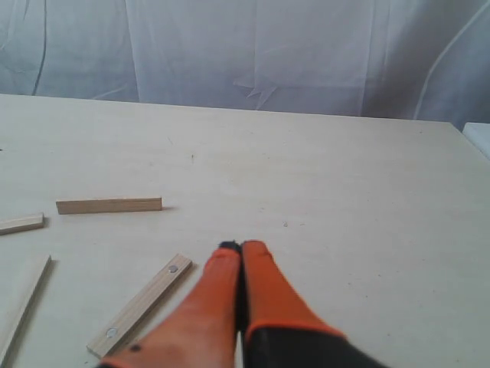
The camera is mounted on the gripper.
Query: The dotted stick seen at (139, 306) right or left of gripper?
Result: left
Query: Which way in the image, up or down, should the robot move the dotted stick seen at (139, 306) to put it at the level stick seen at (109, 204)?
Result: up
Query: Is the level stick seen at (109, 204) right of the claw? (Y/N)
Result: N
